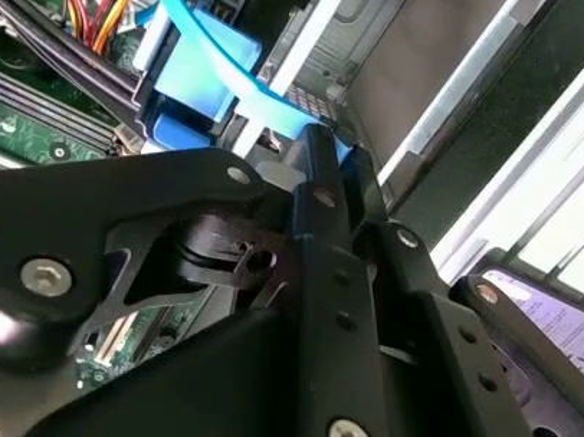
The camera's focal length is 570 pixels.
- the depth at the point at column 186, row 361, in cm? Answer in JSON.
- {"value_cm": 7.4}
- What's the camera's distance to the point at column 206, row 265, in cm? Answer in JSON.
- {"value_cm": 11.1}
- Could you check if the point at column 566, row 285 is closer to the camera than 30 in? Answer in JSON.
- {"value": true}
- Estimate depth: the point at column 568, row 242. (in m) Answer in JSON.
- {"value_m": 0.397}
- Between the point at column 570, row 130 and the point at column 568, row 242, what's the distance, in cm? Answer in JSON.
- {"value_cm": 8.7}
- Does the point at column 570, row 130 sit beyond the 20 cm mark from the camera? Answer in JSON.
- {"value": true}
